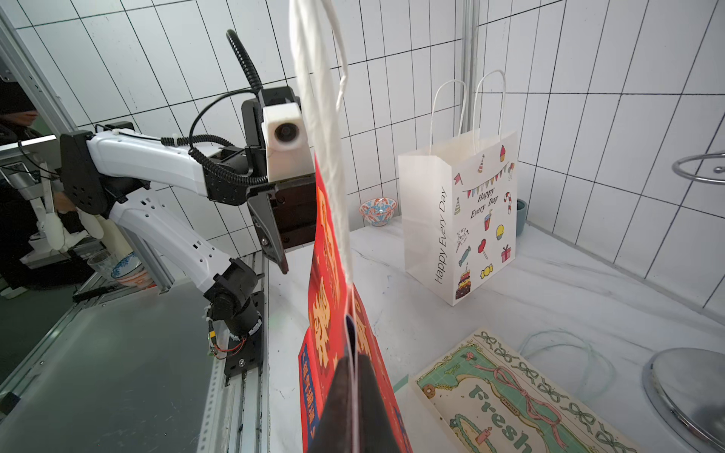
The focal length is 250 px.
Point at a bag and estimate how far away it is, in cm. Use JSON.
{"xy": [457, 175], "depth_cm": 39.1}
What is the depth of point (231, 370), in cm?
46.6
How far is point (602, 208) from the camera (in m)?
0.522
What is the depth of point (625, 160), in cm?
46.8
